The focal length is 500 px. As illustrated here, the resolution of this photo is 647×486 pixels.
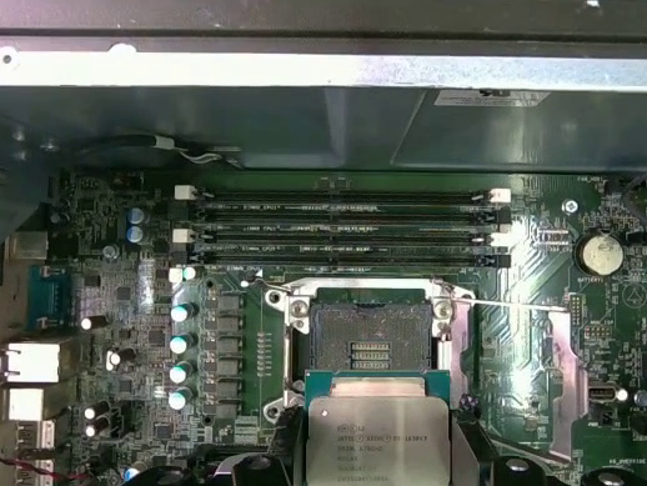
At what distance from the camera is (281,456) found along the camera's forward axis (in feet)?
0.400

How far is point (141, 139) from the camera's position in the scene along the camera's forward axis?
0.198 m

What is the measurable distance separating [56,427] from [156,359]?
5.3 cm

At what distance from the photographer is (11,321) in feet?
0.749

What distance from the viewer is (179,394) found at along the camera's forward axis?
23.9cm

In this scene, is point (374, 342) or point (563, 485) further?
point (374, 342)

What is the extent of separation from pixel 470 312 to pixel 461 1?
0.175 meters

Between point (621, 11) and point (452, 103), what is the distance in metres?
0.053

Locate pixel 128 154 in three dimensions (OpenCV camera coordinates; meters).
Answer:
(-0.087, -0.040, 0.223)

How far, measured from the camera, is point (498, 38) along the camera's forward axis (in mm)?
94

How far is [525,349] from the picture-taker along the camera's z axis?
0.240 meters

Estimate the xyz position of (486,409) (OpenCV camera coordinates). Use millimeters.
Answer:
(80, 82, 240)

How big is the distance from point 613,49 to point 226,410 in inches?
8.50

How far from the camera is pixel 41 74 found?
99 millimetres

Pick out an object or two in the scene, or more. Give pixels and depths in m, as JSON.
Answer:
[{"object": "cpu socket", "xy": [367, 331], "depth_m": 0.242}, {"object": "coin cell battery", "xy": [601, 254], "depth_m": 0.234}]

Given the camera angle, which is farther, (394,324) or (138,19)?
(394,324)

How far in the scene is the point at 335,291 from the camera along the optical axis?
245 millimetres
